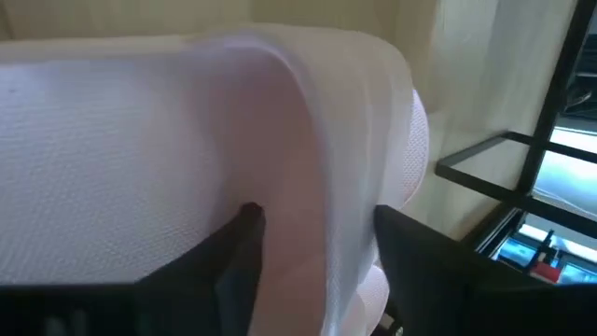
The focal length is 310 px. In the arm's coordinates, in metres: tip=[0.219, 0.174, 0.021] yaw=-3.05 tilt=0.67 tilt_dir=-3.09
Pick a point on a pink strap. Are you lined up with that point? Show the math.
Pink strap: at (326, 159)
Spot straight below the gripper: (327, 219)
Gap right in the picture ≈ -0.010 m
Gap up in the picture ≈ 0.029 m
Picture right, in the arm's axes = (cos(yaw), sin(yaw)) = (cos(-3.05), sin(-3.05)) = (-0.996, -0.091)
Picture up, in the arm's axes = (-sin(yaw), cos(yaw)) = (0.091, -0.996)
Move = gap right * picture right + gap up * picture up = -0.010 * (-0.996, -0.091) + 0.029 * (0.091, -0.996) = (0.013, -0.028) m
Goal = tip + move = (0.219, 0.174) + (0.013, -0.028) = (0.232, 0.146) m
Distance to move = sqrt(0.013^2 + (-0.028)^2) = 0.031 m
Lined up (within 0.02 m)? 0.031 >= 0.02, so no
